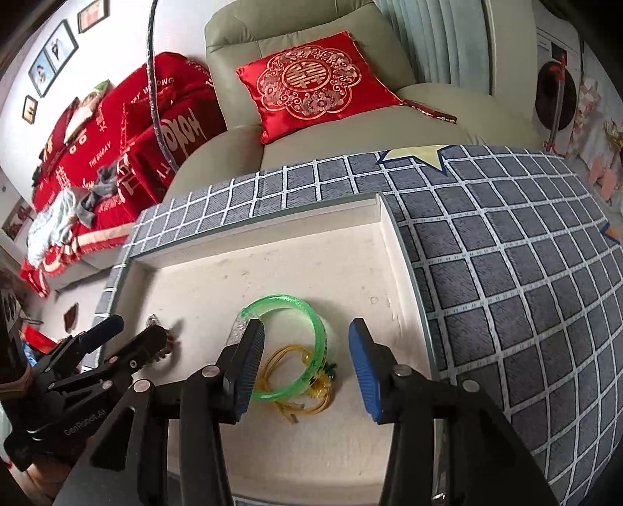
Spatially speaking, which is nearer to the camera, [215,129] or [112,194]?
[112,194]

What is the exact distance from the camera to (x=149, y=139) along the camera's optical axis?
588mm

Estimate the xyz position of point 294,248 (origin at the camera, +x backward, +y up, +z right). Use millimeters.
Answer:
(-212, 15, -10)

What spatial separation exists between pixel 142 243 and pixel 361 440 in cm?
38.0

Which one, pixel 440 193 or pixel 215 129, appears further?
pixel 215 129

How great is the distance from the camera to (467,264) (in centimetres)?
16.0

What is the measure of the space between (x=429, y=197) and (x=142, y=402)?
255 mm

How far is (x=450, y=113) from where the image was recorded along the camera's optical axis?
0.42m

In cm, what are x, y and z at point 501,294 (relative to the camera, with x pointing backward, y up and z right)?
(-13.7, -2.2, 15.0)

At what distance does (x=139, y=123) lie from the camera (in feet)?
2.10

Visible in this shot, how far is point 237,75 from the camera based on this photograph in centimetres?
64.3

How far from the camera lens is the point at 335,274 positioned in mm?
187

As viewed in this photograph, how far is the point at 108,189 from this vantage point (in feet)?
2.51

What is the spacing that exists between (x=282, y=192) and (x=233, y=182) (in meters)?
0.09

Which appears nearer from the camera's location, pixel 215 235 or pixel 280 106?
pixel 215 235

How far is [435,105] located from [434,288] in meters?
0.59

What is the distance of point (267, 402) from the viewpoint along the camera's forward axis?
0.468ft

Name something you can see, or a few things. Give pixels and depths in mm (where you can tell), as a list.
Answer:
- yellow cord bracelet (299, 389)
- green bangle (288, 346)
- checked cloth (506, 273): 144 mm
